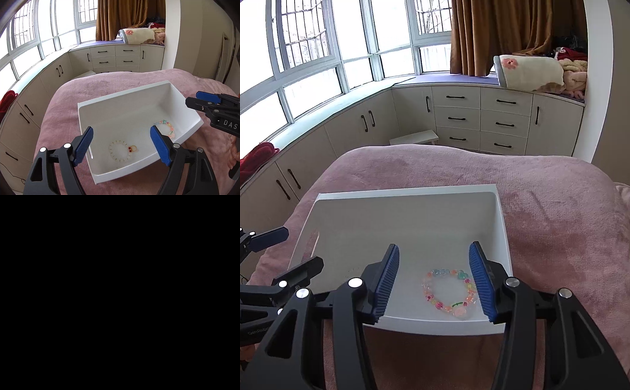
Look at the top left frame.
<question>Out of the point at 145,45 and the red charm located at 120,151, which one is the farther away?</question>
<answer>It's the point at 145,45.</answer>
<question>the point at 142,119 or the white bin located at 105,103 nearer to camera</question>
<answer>The white bin located at 105,103 is nearer the lens.</answer>
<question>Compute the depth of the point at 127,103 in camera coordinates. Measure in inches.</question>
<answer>10.3 inches.</answer>
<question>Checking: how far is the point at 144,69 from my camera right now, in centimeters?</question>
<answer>The depth is 134.7 centimeters.</answer>
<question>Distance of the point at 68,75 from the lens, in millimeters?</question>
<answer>The camera is 1152 millimeters from the point at 68,75.</answer>
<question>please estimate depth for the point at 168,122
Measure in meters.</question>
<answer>0.285 meters or so.</answer>
